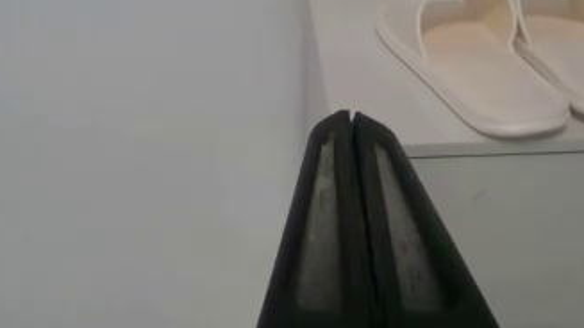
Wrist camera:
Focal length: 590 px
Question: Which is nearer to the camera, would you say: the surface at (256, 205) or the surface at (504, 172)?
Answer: the surface at (504, 172)

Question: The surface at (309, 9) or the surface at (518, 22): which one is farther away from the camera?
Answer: the surface at (309, 9)

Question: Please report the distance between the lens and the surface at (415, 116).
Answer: 15.5 inches

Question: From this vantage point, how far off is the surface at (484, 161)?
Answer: 15.1 inches

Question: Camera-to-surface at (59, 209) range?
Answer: 29.9 inches

